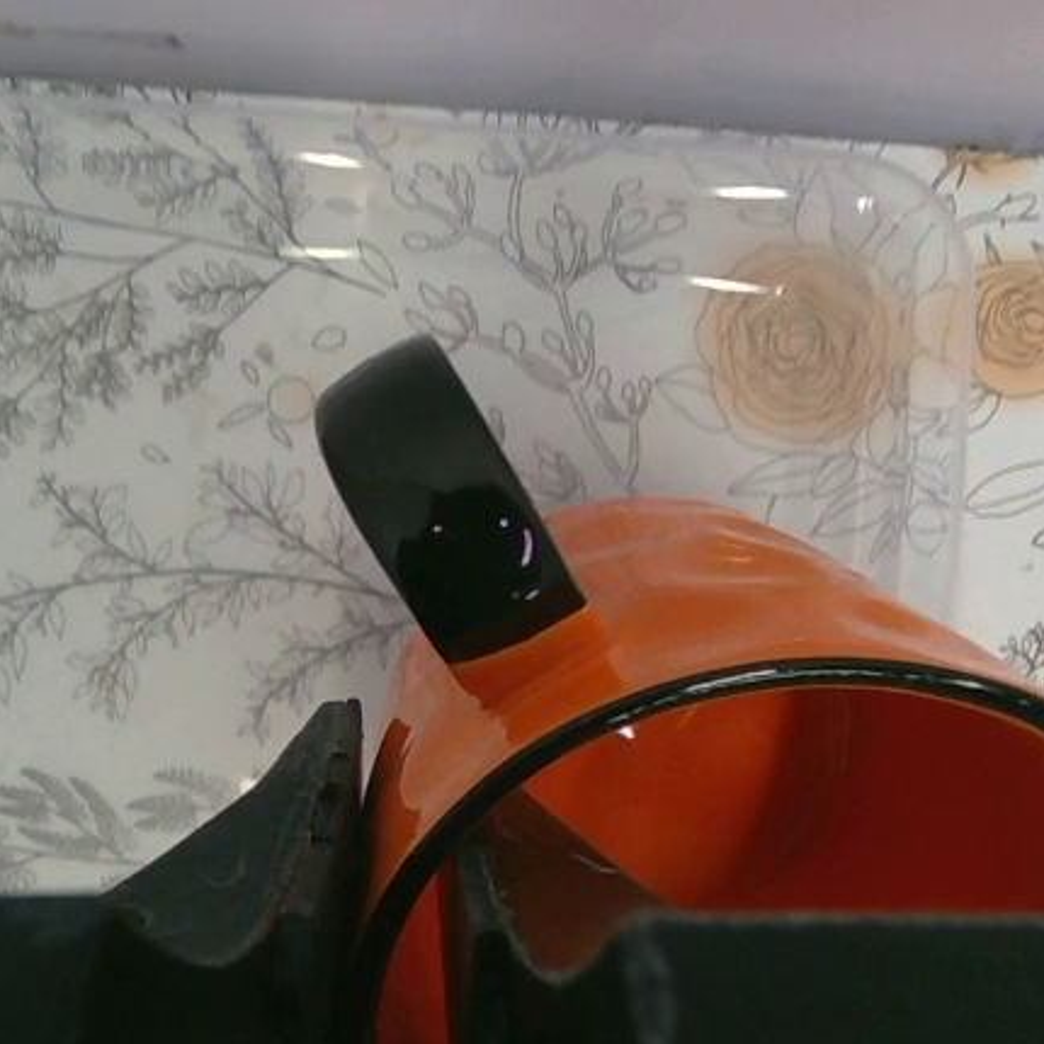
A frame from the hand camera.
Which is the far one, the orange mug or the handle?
The orange mug.

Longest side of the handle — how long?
Approximately 31 millimetres.

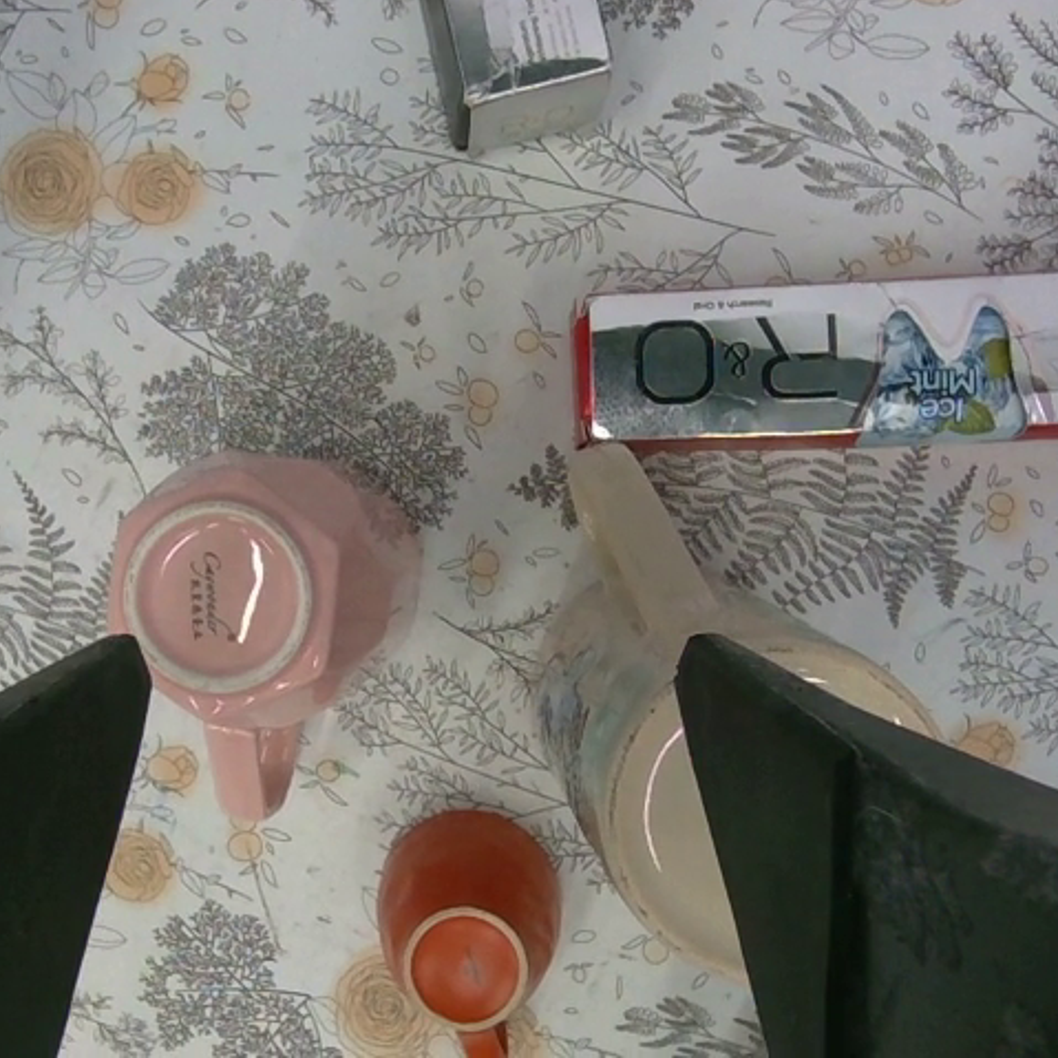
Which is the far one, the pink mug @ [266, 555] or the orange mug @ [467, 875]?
The orange mug.

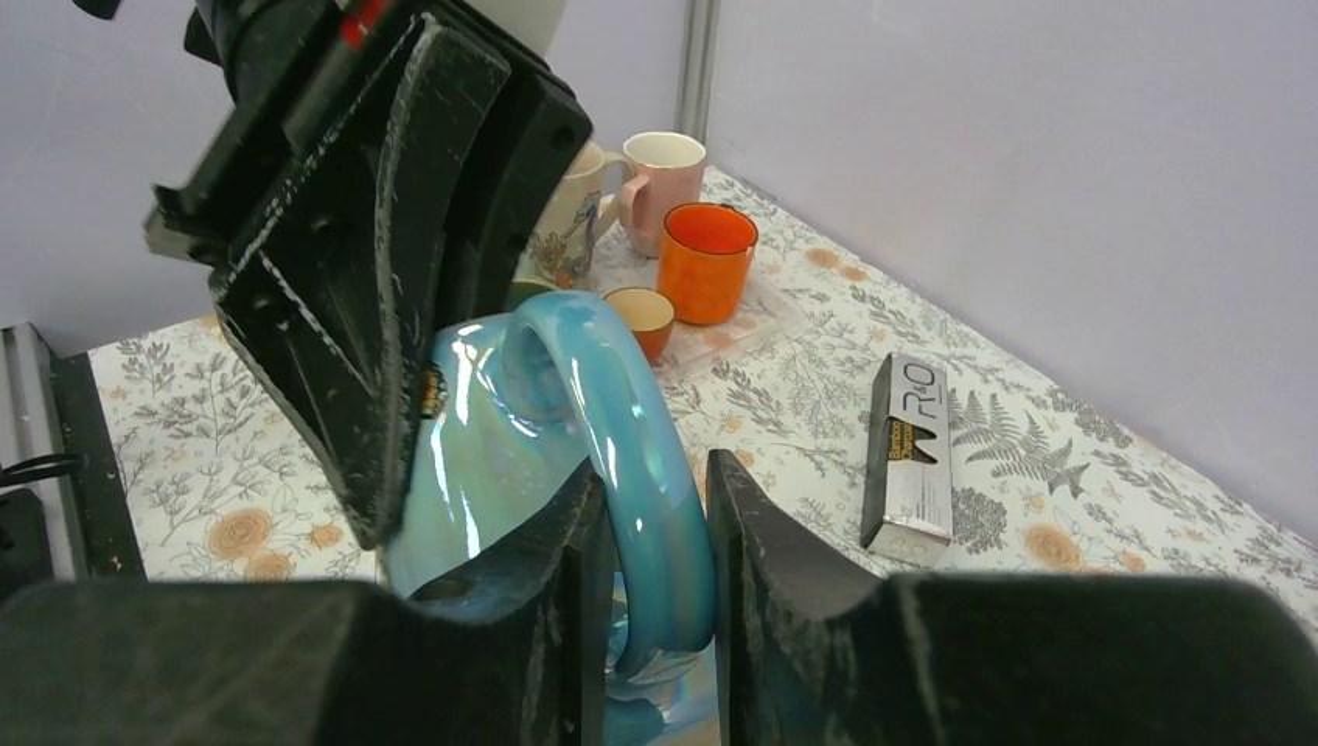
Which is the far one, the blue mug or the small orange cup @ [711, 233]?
The small orange cup.

